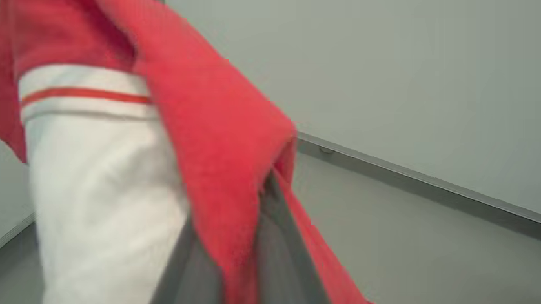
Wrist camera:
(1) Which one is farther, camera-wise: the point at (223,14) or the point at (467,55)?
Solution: The point at (223,14) is farther.
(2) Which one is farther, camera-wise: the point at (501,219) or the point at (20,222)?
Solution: The point at (501,219) is farther.
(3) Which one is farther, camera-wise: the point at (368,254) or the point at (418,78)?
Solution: The point at (368,254) is farther.
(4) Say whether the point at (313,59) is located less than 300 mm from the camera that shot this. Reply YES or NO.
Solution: NO
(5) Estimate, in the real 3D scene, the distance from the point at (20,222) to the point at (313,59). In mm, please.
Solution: Approximately 608 mm.
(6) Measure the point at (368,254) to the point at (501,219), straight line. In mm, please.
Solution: Roughly 245 mm.
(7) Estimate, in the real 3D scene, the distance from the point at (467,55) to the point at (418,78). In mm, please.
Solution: 71 mm
